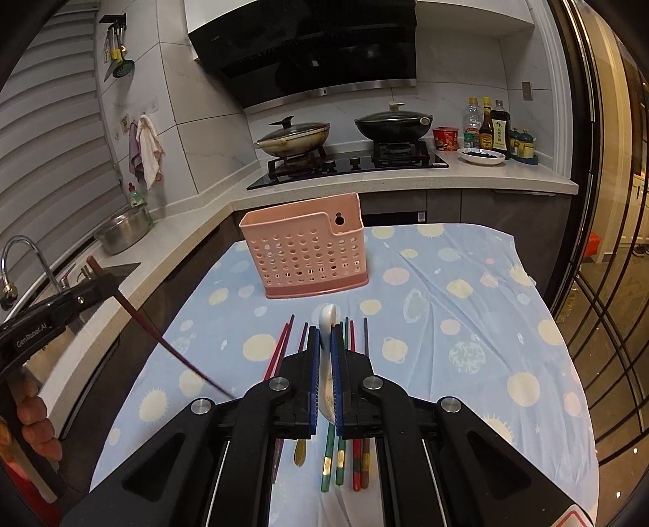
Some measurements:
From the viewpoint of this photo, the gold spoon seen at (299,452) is 0.22 m away.
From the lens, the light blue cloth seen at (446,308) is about 0.35 m away.
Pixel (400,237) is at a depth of 0.52 m.
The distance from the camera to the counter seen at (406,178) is 0.69 m.
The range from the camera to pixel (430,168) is 0.75 m.
